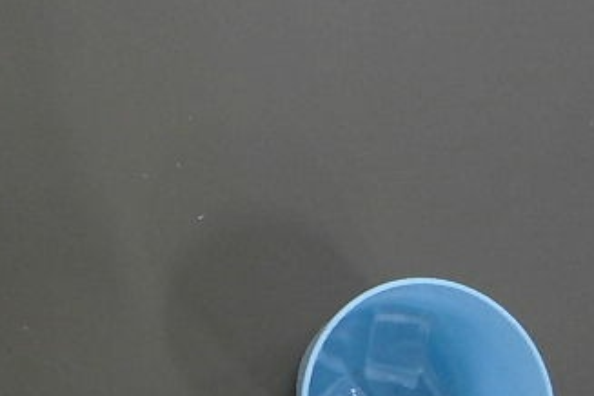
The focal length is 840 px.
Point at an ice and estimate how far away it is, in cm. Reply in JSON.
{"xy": [395, 356], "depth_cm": 32.3}
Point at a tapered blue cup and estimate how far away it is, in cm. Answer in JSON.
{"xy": [424, 384], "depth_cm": 31.9}
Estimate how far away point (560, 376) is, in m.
0.336
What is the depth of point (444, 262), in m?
0.341
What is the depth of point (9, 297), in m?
0.320
